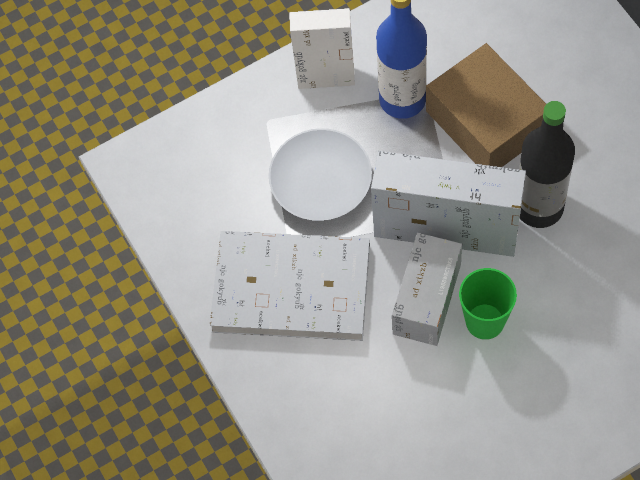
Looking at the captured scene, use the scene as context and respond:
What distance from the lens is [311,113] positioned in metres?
2.49

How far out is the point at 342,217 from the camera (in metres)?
2.41

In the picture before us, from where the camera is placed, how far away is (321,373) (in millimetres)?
2306

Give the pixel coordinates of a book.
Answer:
(290, 285)

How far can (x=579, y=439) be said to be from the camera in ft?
7.35

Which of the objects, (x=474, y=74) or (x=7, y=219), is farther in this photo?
(x=7, y=219)

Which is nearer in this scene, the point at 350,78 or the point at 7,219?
the point at 350,78

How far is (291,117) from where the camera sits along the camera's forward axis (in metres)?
2.49

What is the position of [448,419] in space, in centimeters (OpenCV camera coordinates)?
(18.8, 26.2, 226.5)

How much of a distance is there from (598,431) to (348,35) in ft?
2.30

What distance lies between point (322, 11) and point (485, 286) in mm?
487

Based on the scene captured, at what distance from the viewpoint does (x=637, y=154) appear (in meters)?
2.43

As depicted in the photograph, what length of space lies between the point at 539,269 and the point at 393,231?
0.752 feet

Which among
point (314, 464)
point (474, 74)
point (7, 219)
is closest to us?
point (314, 464)

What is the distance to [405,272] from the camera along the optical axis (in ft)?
7.49

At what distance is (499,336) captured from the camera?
2314 millimetres

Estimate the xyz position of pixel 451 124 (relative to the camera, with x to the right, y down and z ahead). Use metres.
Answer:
(0.205, -0.180, 2.416)

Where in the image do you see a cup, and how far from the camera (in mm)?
[487,301], 2323 mm

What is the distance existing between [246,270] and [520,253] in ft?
1.37
